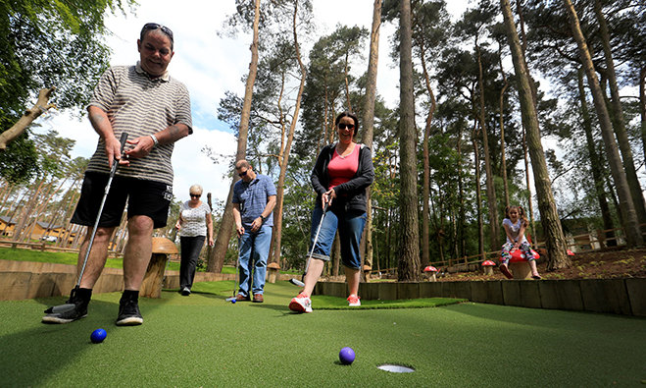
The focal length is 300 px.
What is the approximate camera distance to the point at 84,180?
2.14 metres

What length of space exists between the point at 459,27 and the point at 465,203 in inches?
632

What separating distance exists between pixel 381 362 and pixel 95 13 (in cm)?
1315

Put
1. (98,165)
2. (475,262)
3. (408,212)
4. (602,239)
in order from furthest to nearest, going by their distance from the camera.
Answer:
(475,262) → (602,239) → (408,212) → (98,165)

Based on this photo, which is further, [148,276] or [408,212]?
[408,212]

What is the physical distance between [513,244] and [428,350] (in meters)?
4.89

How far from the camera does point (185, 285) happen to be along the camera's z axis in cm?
467

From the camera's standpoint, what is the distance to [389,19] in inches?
539

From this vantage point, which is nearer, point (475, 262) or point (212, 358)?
point (212, 358)

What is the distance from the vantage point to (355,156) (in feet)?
10.7

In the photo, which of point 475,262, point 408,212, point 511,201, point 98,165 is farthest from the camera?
point 511,201

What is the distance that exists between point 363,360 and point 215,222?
168 feet

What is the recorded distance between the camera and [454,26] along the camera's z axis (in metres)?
18.5

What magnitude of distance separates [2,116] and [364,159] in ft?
38.3

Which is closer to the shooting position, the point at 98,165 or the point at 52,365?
the point at 52,365

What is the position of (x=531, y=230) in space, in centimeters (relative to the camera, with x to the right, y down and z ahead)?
(2096, 364, 3017)

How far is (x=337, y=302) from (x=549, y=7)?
1648 centimetres

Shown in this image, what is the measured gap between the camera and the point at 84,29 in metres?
10.1

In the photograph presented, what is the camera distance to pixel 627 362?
1.41 meters

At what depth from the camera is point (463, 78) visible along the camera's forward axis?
20297 mm

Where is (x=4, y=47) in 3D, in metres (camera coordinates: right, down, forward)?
(-9.41, -4.32, 8.88)

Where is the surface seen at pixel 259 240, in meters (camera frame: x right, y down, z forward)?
(-0.90, 0.65, 4.24)

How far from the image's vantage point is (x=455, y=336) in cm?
192
